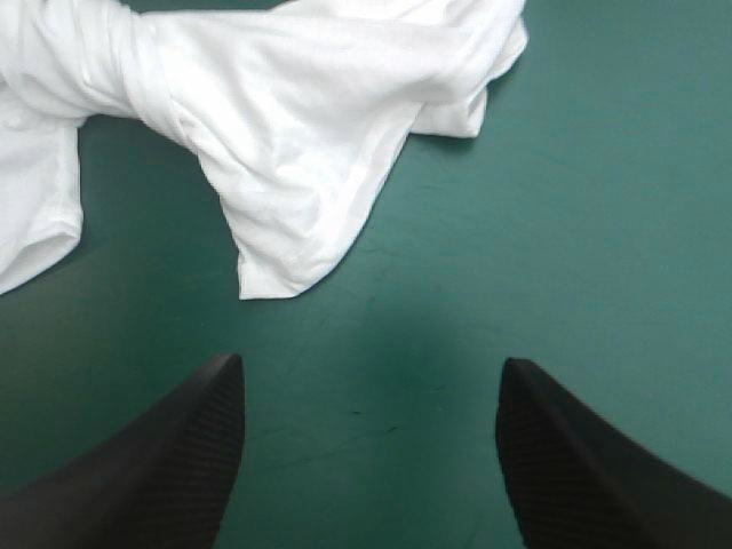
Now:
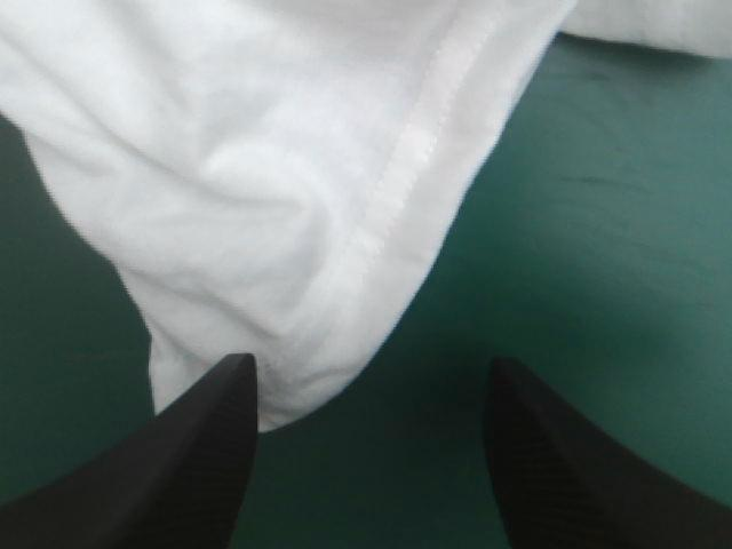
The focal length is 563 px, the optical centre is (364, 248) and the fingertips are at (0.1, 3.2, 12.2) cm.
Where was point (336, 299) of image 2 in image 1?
[326, 229]
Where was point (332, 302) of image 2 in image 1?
[324, 230]
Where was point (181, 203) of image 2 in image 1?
[262, 187]
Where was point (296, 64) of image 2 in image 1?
[311, 140]
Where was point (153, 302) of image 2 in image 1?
[245, 232]
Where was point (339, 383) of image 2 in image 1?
[326, 267]
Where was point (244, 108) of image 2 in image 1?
[292, 152]
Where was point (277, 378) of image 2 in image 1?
[301, 260]
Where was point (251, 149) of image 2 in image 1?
[293, 168]
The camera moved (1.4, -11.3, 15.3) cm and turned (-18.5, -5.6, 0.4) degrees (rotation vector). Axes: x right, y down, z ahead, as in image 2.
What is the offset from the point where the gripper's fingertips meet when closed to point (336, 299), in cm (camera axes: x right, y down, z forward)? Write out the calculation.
Same point in image 1: (326, 229)
Lens distortion: small
Without the rotation = (326, 229) rotated by (18.5, 5.6, -0.4) degrees = (380, 38)
Disparity in y = 38 - 299 = -261 px
Pixels from centre = 38 - 248 = -210 px
Depth = (focal length * move down - pixels from centre * move ahead) / disparity = (563 * (-11.3) - (-210) * 15.3) / (-261) = (-6361.9 - (-3213)) / (-261) = -3148.9 / (-261) = 12.1 cm
Right of the camera = (x - centre x) * depth / focal length = (336 - 364) * 12.1 / 563 = -0.6 cm
Down from the camera = (y - centre y) * depth / focal length = (299 - 248) * 12.1 / 563 = 1.1 cm
From the fingertips = (right, down, depth) - fingertips = (-0.6, 1.1, 12.1) - (0.1, 3.2, 12.2) = (-0.7, -2.1, -0.1) cm
Between the fingers? no
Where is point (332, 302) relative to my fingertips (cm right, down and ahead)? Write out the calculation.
Same point in image 1: (324, 230)
Lens distortion: small
Without the rotation = (324, 230) rotated by (18.5, 5.6, -0.4) degrees = (378, 40)
Disparity in y = 40 - 302 = -262 px
Pixels from centre = 40 - 248 = -208 px
Depth = (focal length * move down - pixels from centre * move ahead) / disparity = (563 * (-11.3) - (-208) * 15.3) / (-262) = (-6361.9 - (-3182.4)) / (-262) = -3179.5 / (-262) = 12.1 cm
Right of the camera = (x - centre x) * depth / focal length = (332 - 364) * 12.1 / 563 = -0.7 cm
Down from the camera = (y - centre y) * depth / focal length = (302 - 248) * 12.1 / 563 = 1.2 cm
From the fingertips = (right, down, depth) - fingertips = (-0.7, 1.2, 12.1) - (0.1, 3.2, 12.2) = (-0.8, -2.0, -0.1) cm
Between the fingers? no
